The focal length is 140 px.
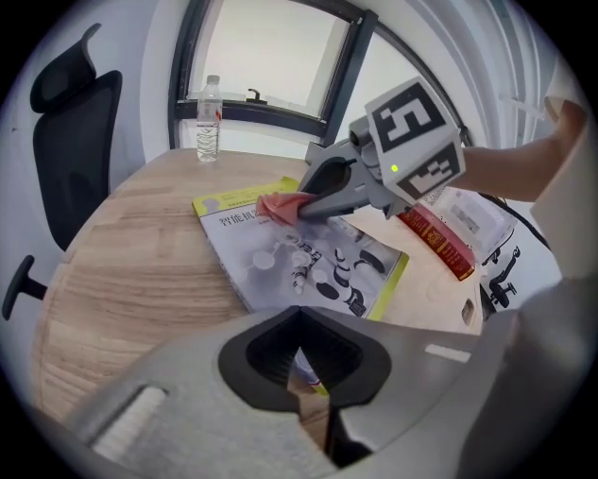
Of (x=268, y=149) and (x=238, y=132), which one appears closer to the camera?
(x=238, y=132)

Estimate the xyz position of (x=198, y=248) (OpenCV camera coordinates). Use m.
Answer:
(-0.115, 0.010, 0.144)

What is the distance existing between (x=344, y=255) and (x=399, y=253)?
93mm

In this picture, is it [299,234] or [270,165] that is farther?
[270,165]

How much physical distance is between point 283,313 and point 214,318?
0.205 feet

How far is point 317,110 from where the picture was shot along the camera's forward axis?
27.85 inches

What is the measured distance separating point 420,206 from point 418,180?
0.45m

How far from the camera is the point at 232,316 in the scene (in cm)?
10.8

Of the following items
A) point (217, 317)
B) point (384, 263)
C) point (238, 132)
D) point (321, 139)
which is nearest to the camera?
point (217, 317)

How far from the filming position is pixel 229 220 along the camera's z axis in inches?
6.50

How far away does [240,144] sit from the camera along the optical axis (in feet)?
2.42

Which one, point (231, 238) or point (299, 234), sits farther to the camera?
point (299, 234)

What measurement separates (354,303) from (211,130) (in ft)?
1.51

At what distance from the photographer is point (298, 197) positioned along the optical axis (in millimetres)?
184

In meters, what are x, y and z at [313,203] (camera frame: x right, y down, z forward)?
(0.018, -0.046, 0.178)

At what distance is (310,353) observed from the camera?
90mm

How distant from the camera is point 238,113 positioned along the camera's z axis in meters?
0.59

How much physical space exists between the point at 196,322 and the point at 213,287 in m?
0.04

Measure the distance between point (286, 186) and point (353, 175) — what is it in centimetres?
14.2

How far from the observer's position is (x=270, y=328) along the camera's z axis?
0.07 meters

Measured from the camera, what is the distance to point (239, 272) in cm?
12.4

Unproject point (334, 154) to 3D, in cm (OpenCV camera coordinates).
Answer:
(4.5, -10.7, 16.1)

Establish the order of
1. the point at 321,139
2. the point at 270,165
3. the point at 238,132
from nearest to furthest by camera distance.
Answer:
the point at 270,165, the point at 238,132, the point at 321,139
